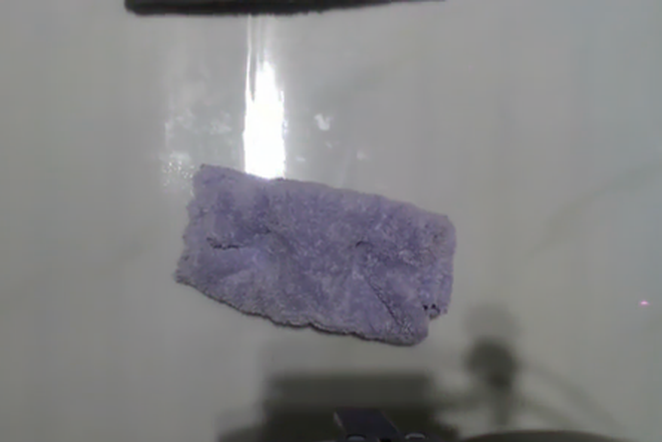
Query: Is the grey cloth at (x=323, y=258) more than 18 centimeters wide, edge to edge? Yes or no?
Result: no
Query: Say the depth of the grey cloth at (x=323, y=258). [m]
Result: 0.357 meters
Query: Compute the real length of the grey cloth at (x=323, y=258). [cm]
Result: 15.1 centimeters
